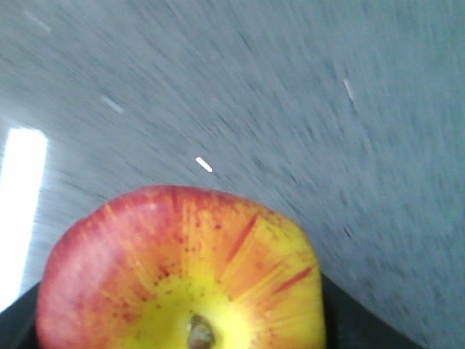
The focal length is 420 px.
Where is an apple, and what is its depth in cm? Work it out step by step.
Location: (180, 299)
Edge pixels: (38, 298), (321, 298)
Apparent size = 321 − 38 = 283 px
True size ≈ 5.7 cm
Distance from the camera = focal length × true size ÷ apparent size = 420 × 5.7 ÷ 283 = 8.5 cm
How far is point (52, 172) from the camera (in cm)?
24.4
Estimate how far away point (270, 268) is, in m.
0.085
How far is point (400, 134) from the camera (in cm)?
23.4
